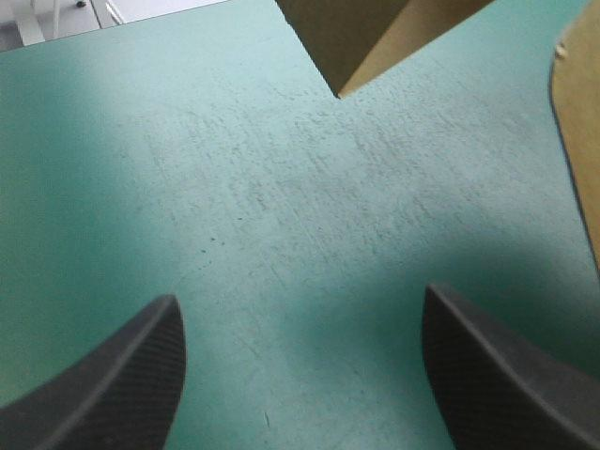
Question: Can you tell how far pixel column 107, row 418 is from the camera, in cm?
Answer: 7.8 cm

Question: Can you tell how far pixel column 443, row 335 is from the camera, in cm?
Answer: 10.5 cm

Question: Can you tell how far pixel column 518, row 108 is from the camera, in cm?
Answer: 49.0 cm

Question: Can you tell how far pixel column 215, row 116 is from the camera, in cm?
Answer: 50.3 cm

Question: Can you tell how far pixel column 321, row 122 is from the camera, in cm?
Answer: 48.8 cm

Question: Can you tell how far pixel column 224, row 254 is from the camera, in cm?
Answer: 38.1 cm

